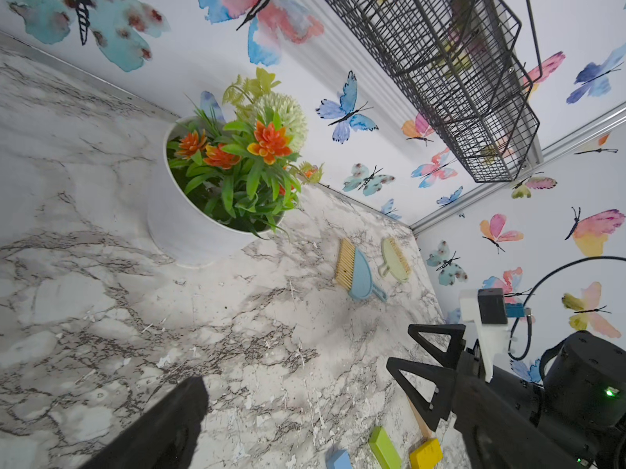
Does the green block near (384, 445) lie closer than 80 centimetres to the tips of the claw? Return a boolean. True
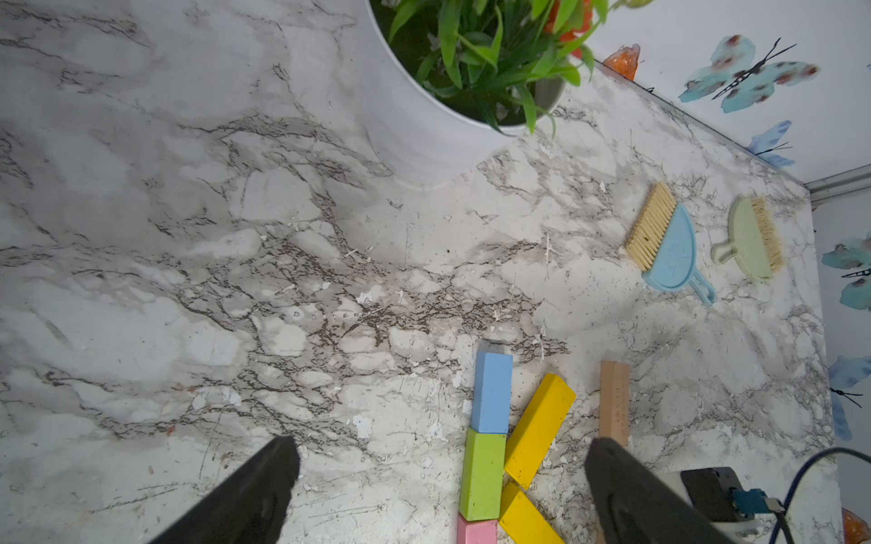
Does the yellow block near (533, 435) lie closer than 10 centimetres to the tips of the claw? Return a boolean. False
